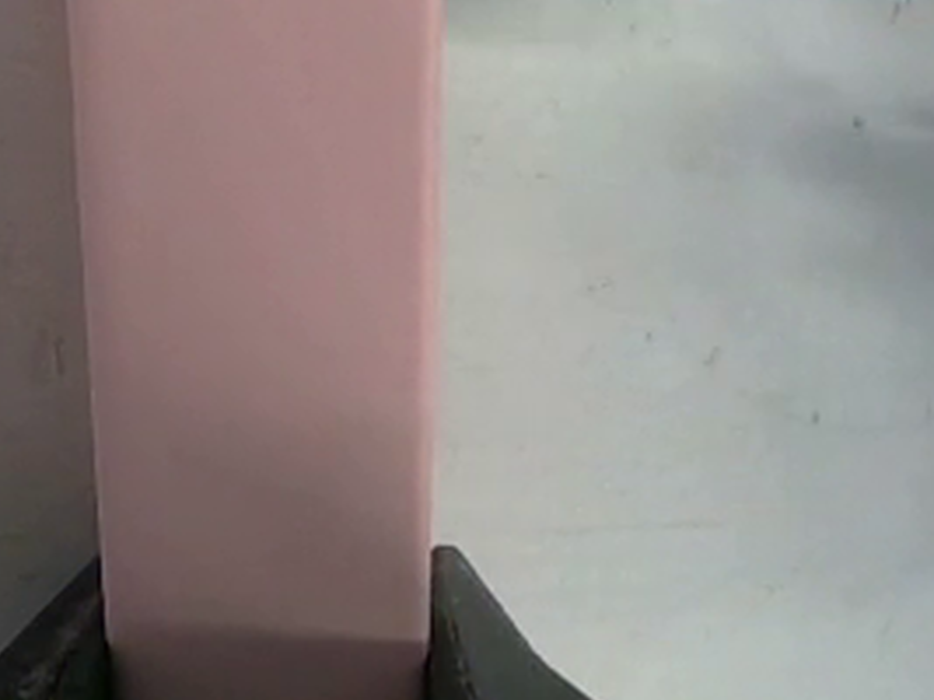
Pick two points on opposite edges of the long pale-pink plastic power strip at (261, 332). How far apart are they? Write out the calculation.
Actual span ≈ 2.5 cm
Edges: (92, 332), (432, 332)
Span in pixels = 432 − 92 = 340 px
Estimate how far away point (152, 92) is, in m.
0.095
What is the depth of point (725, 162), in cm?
19.3
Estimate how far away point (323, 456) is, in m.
0.104
